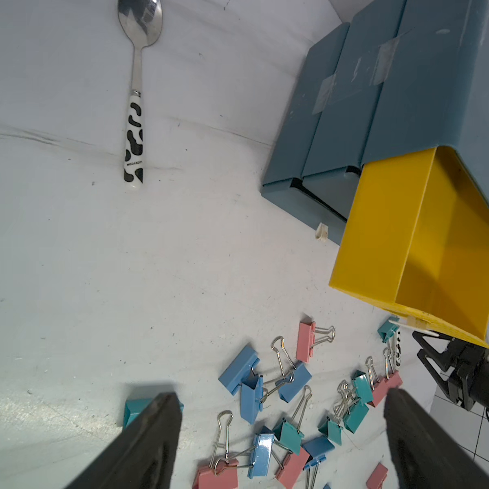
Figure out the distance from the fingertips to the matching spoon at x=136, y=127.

25.5 cm.

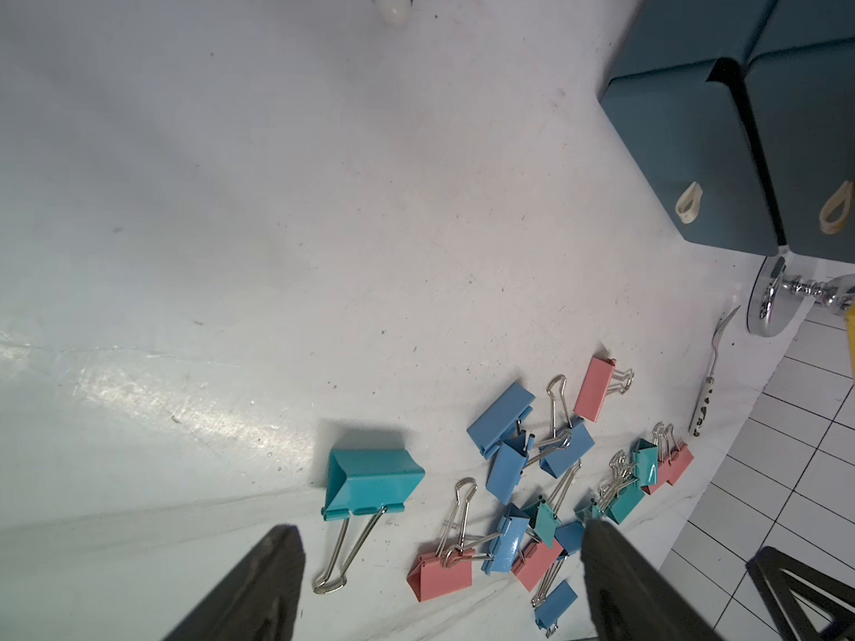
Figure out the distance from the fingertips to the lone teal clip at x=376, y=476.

11.9 cm.

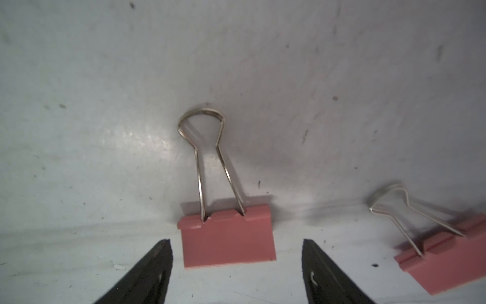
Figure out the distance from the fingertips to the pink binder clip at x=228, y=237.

0.9 cm.

